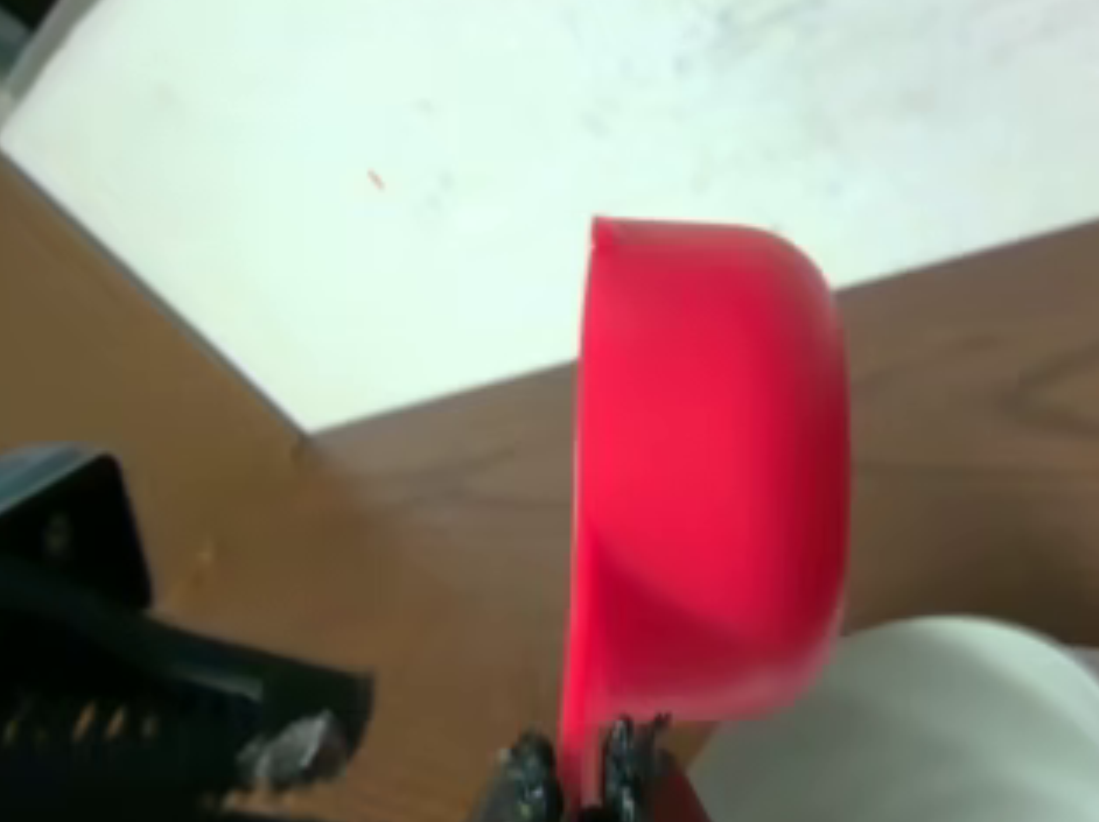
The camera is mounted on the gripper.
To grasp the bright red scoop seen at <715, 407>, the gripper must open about 2.5 cm.
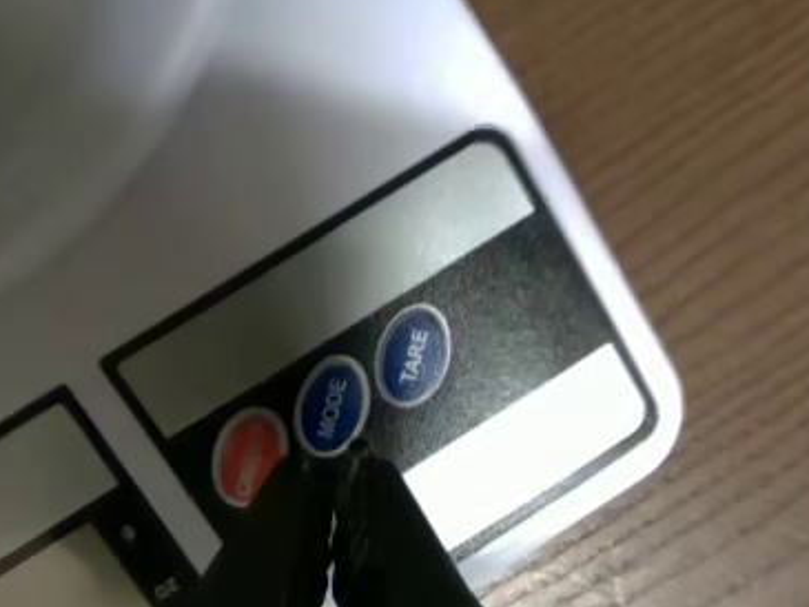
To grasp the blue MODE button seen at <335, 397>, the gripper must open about 1.1 cm.
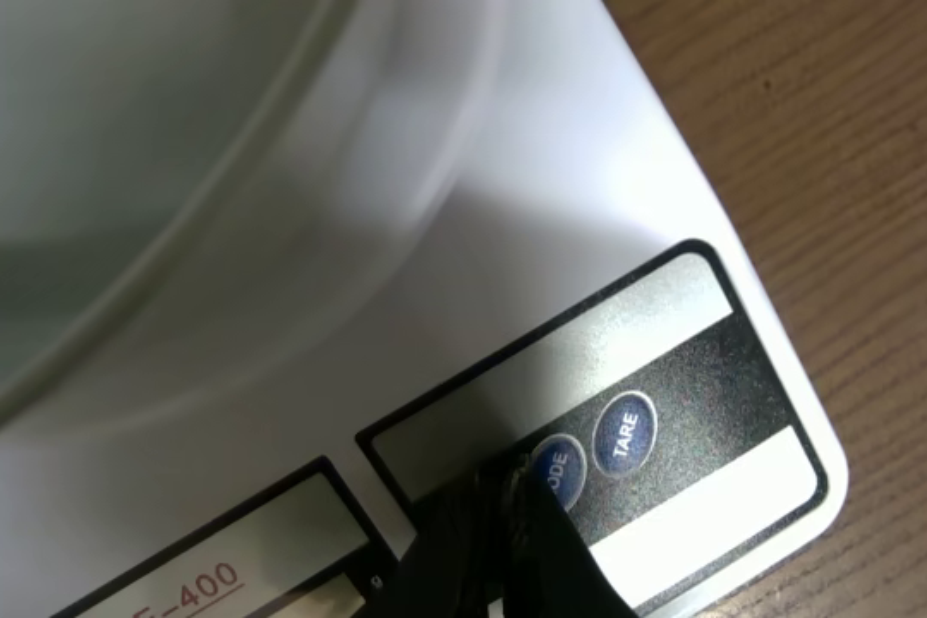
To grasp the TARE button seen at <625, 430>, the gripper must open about 1.1 cm.
